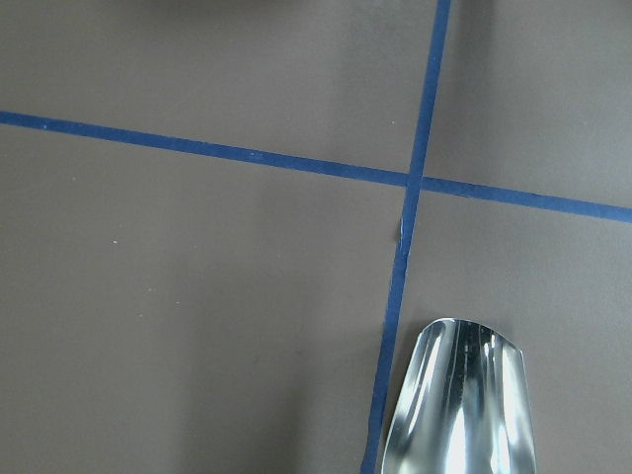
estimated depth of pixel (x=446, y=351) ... 32.2cm
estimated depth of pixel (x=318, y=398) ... 33.2cm
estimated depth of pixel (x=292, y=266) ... 33.9cm
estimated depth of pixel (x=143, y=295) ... 34.4cm
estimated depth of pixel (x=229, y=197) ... 34.5cm
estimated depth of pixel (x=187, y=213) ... 34.6cm
